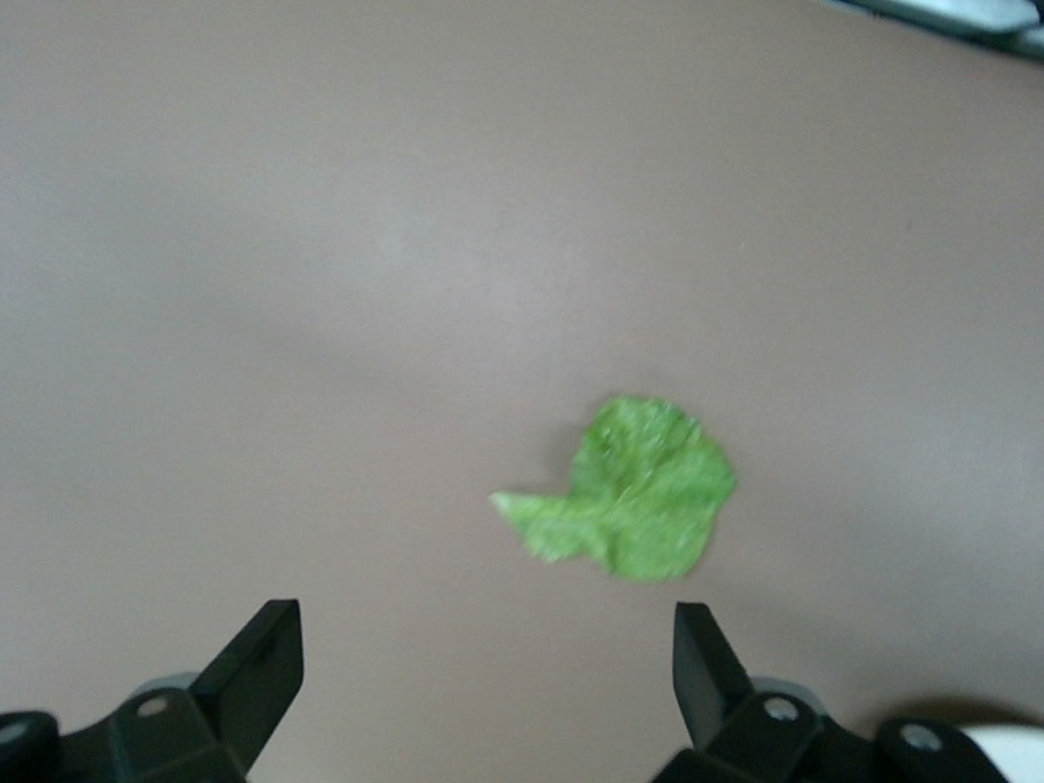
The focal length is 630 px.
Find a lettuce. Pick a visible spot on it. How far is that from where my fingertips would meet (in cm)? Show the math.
Where the fingertips would meet: pixel (487, 637), depth ≈ 16.4 cm
Lettuce: pixel (632, 491), depth ≈ 44.5 cm
Forward = object depth - fingertip depth = 44.5 - 16.4 = 28.1 cm
Right of the fingertips ≈ 8.4 cm
Down from the fingertips ≈ 0.3 cm
Straight-line distance = √(forward² + right² + down²) = √(28.1² + 8.4² + 0.3²) = 29.3 cm
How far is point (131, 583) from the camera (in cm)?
54.1
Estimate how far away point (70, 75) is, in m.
0.537
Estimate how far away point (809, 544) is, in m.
0.434
